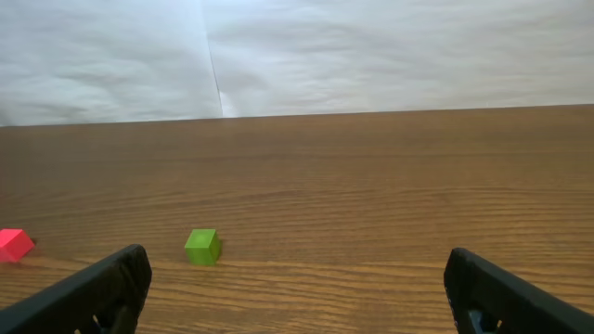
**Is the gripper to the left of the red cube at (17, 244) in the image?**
no

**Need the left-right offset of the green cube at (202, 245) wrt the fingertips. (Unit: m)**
left by 0.106 meters

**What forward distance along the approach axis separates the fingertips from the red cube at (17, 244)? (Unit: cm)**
approximately 15.0 centimeters

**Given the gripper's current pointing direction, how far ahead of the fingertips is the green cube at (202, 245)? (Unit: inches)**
approximately 5.5 inches

